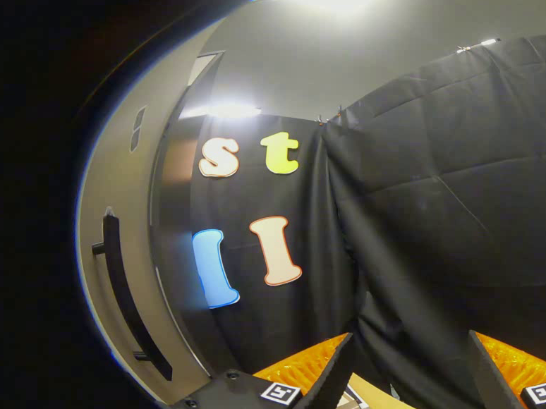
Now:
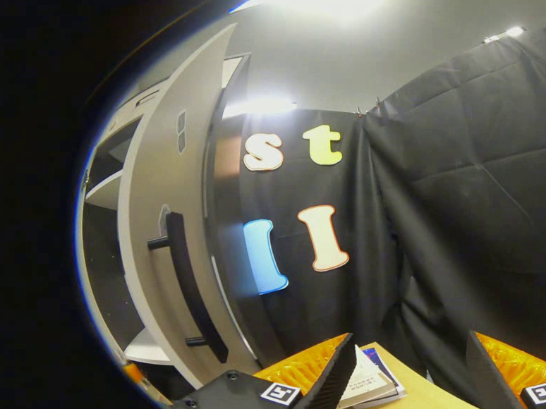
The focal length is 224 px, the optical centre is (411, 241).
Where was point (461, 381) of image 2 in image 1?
[428, 395]
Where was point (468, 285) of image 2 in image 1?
[425, 300]
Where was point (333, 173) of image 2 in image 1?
[288, 183]
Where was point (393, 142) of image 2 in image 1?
[352, 153]
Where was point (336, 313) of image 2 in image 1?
[291, 329]
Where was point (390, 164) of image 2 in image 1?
[347, 175]
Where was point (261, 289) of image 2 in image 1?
[211, 303]
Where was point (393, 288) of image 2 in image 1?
[348, 304]
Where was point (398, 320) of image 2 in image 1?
[356, 336]
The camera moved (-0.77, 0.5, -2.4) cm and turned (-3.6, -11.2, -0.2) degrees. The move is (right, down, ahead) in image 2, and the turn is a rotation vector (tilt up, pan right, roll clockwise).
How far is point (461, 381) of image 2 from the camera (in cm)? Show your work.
Match in image 1: (428, 395)
Lens distortion: too large to triangulate
Estimated depth ≈ 79.9 cm
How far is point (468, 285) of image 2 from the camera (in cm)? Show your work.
Match in image 1: (425, 300)
Lens distortion: too large to triangulate
Estimated depth ≈ 74.6 cm
